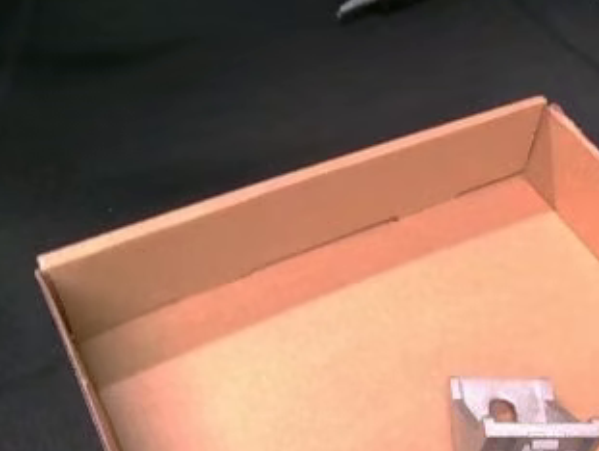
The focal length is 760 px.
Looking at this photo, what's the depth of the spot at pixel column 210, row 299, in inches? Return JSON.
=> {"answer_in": 10.9}
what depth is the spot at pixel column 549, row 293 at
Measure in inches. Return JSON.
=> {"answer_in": 11.2}
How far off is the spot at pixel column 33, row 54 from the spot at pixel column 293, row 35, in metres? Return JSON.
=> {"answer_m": 0.122}
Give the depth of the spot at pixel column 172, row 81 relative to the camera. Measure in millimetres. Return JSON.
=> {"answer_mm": 359}
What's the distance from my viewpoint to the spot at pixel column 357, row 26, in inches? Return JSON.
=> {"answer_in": 15.5}
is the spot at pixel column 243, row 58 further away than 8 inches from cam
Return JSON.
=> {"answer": true}
